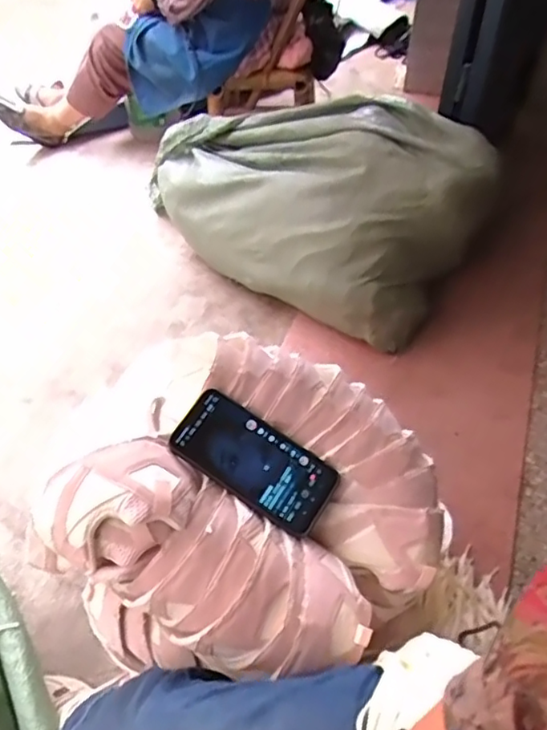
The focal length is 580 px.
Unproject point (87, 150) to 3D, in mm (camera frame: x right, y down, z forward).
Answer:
(-631, -726, 1960)

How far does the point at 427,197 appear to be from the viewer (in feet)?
3.521

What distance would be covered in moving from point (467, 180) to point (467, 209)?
0.259 ft

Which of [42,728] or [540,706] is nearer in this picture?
[540,706]

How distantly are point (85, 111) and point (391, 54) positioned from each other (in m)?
1.170

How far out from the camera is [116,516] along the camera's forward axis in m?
0.509

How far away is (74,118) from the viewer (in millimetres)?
1826

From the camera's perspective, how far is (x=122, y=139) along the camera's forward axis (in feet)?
6.382

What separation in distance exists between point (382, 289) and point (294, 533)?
0.656m

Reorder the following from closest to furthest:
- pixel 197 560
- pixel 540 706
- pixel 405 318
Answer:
pixel 540 706 → pixel 197 560 → pixel 405 318

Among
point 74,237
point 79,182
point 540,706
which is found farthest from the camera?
point 79,182

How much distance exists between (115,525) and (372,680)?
9.81 inches

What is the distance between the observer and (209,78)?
5.113ft

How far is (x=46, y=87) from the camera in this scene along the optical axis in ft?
6.354

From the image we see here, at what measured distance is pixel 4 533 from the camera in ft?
3.361

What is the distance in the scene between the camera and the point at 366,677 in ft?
1.456

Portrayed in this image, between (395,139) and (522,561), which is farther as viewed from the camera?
(395,139)

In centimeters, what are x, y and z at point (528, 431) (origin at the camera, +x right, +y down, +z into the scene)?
(47.9, 12.6, 108.7)

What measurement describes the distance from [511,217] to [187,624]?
1.145 m

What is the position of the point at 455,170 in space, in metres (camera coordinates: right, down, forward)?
(0.342, -0.366, 1.090)

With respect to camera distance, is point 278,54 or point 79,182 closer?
point 278,54

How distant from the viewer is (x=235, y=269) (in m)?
1.280

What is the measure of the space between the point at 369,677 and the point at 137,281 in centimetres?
116.8
